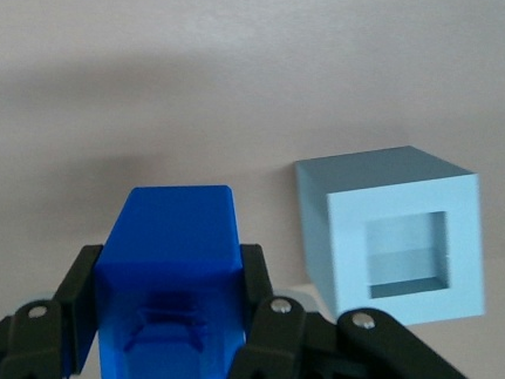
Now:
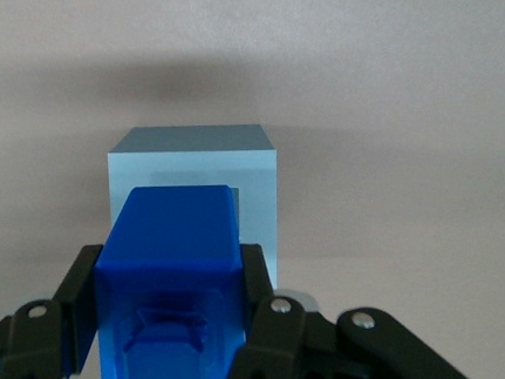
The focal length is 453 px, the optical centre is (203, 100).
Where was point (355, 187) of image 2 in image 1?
[494, 194]
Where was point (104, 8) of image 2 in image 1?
[261, 57]
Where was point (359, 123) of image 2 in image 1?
[494, 137]
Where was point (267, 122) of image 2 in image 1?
[414, 145]
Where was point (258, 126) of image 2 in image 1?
[409, 150]
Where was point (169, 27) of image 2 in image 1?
[321, 68]
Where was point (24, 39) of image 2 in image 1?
[186, 92]
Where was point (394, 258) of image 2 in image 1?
out of view
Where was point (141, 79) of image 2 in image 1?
[298, 118]
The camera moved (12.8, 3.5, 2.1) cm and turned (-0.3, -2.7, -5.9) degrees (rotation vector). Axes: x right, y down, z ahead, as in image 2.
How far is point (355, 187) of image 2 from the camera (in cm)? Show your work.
In image 1: (494, 194)
Lens distortion: small
Without the rotation = (494, 194) rotated by (0.3, 2.7, 5.9) degrees = (513, 226)
Disparity in x = 513 − 355 = 158 px
Pixels from centre = 513 − 203 = 310 px
Depth = (focal length × move right − pixels from centre × move ahead) / disparity = (453 × 12.8 − 310 × 2.1) / 158 = (5798.4 − 651) / 158 = 5147.4 / 158 = 32.6 cm
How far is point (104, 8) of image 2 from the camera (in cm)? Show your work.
In image 1: (261, 57)
Lens distortion: small
Without the rotation = (261, 57) rotated by (0.3, 2.7, 5.9) degrees = (287, 62)
Disparity in x = 287 − 104 = 183 px
Pixels from centre = 287 − 203 = 84 px
Depth = (focal length × move right − pixels from centre × move ahead) / disparity = (453 × 12.8 − 84 × 2.1) / 183 = (5798.4 − 176.4) / 183 = 5622 / 183 = 30.7 cm
